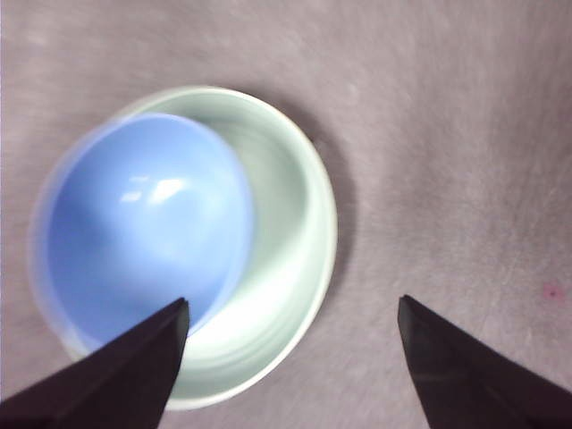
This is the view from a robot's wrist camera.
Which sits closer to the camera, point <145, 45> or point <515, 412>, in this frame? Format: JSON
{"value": "point <515, 412>"}
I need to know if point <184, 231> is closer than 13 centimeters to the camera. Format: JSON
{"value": false}
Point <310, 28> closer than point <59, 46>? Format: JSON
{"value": true}
